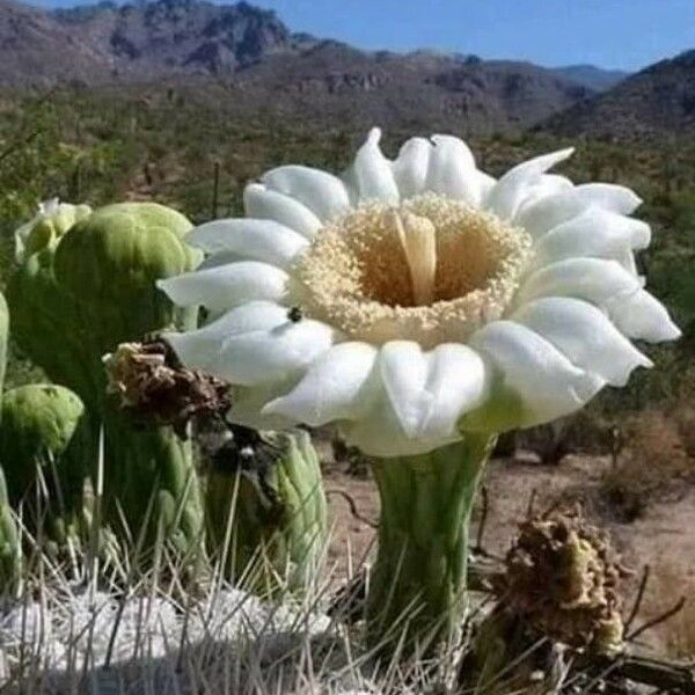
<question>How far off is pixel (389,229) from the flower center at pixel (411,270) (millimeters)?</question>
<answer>11 mm.</answer>
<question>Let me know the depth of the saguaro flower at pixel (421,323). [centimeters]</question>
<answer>45.0 cm.</answer>
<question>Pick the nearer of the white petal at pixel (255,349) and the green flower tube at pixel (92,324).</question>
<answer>The white petal.</answer>
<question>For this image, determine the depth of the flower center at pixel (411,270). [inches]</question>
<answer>18.8 in.</answer>
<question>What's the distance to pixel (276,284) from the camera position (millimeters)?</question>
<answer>469 mm.</answer>
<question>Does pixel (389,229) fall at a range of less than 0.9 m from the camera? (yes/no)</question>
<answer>Yes.</answer>
